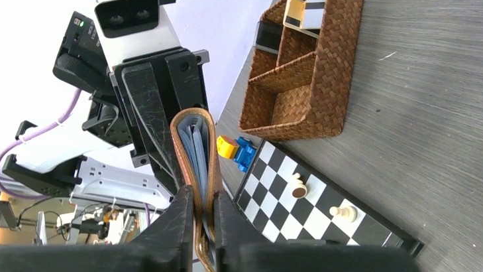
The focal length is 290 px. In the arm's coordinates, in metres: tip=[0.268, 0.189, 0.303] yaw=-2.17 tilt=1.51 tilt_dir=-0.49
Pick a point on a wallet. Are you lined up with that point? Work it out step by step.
Wallet: pixel (199, 159)
Where the gripper would land if lowered straight down: (469, 256)
Error right in the image ≈ 0.012 m (measured in the arm's xy plane; from this camera angle, the point appears left of the landing spot)
Error up in the image ≈ 0.008 m
Image right, in the arm's axes = (cos(yaw), sin(yaw)) = (cos(-2.17), sin(-2.17)) = (-0.564, -0.826)
Image up, in the arm's axes = (-sin(yaw), cos(yaw)) = (0.826, -0.564)
Move = error right * image right + error up * image up = 0.012 * (-0.564, -0.826) + 0.008 * (0.826, -0.564) = (0.000, -0.014) m
Target = tip + move = (0.268, 0.189) + (0.000, -0.014) = (0.268, 0.175) m
Length of the move = sqrt(0.000^2 + (-0.014)^2) = 0.014 m
Lined up (within 0.02 m)? 0.014 < 0.02, so yes
